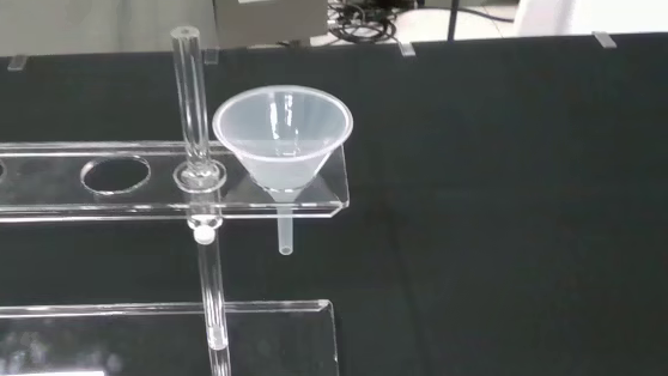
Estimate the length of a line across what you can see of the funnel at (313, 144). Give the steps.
True size: about 7.4 cm
Endpoints: (252, 179), (353, 123)
Size in pixels = sqrt((353 - 252)^2 + (179 - 123)^2) = 115 px
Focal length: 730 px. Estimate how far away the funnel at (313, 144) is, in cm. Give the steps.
Distance from the camera = focal length * true size / size in pixels = 730 * 7.4 / 115 = 47.0 cm
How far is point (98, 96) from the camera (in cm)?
92.4
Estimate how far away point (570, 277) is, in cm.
68.2
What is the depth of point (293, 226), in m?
0.736
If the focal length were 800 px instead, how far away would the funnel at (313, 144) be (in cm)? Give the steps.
Distance from the camera = focal length * true size / size in pixels = 800 * 7.4 / 115 = 51.5 cm
